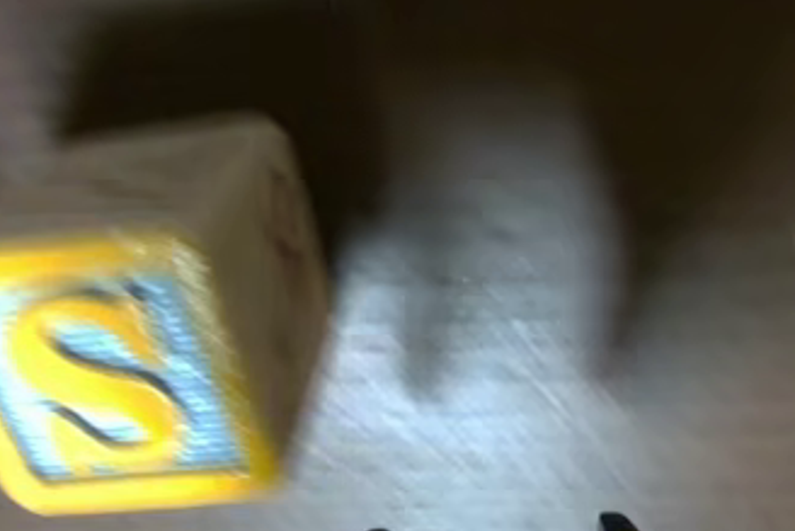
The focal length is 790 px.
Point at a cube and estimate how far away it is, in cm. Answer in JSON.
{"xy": [112, 318], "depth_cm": 6.9}
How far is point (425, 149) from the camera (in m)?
0.091
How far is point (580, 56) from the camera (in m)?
0.086
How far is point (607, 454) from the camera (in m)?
0.114
